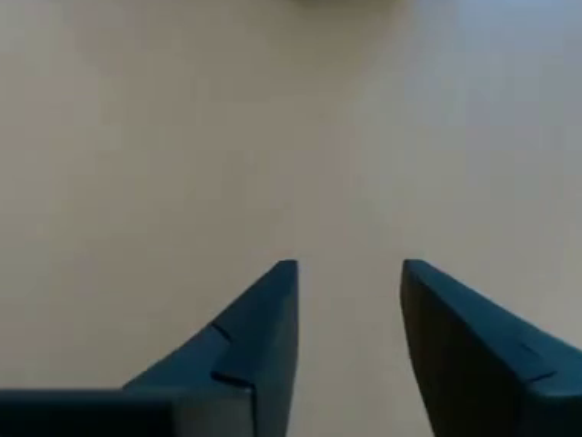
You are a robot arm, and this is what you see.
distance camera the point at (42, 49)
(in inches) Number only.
7.5
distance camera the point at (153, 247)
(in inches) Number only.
6.4
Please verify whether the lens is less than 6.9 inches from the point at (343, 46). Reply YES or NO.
NO
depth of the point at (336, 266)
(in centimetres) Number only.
17.2
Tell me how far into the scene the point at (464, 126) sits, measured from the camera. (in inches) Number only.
8.4
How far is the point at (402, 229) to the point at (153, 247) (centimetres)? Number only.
8.8
